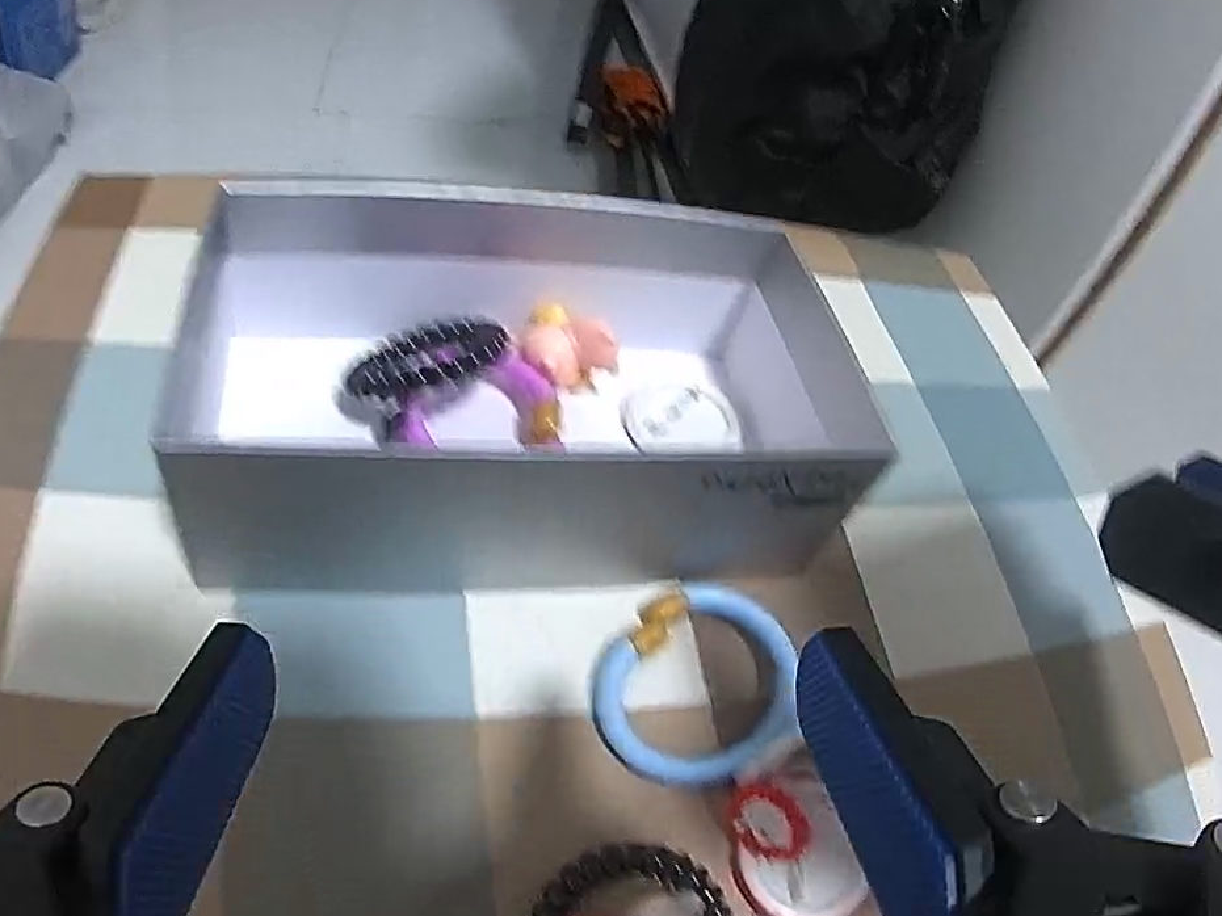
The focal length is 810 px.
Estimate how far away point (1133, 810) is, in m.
0.195
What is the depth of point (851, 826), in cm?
8.4
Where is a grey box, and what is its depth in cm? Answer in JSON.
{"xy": [281, 490], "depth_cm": 16.9}
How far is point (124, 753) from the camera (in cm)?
7.7
